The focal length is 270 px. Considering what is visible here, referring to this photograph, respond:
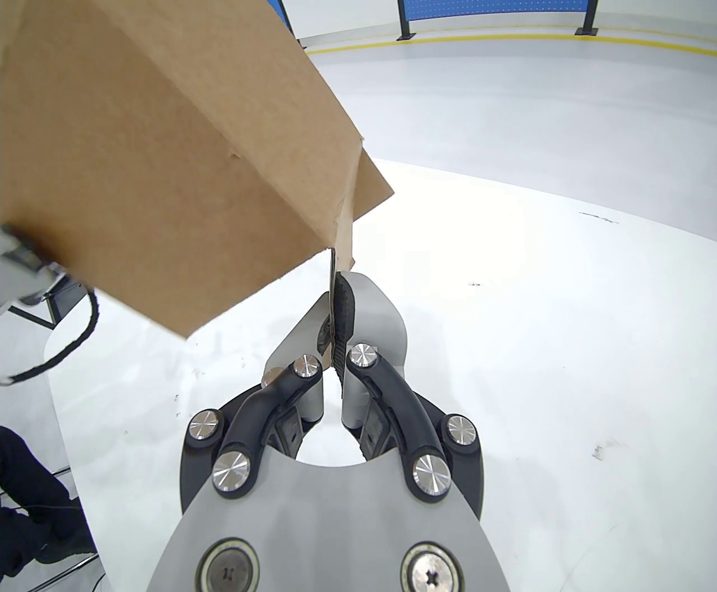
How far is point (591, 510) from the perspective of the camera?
15.8 cm

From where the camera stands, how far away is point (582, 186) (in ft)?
3.518

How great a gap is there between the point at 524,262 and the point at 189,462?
0.996 ft

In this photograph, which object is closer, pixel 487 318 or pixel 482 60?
pixel 487 318

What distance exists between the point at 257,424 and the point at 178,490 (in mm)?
285

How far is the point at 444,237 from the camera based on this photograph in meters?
0.310

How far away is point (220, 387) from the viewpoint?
0.296m

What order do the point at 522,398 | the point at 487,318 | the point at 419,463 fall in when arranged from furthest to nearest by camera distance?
the point at 487,318, the point at 522,398, the point at 419,463

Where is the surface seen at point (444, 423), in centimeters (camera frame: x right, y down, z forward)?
(2.8, 4.0, 7.4)

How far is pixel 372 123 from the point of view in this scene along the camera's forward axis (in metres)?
1.819

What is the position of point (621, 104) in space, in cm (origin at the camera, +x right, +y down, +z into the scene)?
(144.5, -92.8, 123.3)

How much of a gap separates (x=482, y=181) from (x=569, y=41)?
97.25 inches

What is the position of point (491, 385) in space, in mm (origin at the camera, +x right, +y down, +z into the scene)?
(122, 87, 218)

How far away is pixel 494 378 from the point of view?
221mm

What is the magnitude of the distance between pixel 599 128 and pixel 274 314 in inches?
70.44

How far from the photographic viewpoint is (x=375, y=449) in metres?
0.079

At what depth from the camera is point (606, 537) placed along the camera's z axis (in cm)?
14.7

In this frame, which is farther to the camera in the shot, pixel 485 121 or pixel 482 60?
pixel 482 60

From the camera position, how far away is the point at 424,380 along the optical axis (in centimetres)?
23.7

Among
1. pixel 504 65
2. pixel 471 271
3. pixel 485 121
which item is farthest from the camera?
pixel 504 65

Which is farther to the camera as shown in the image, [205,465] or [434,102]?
[434,102]

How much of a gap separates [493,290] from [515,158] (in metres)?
1.366

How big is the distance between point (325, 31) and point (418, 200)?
3.541 m
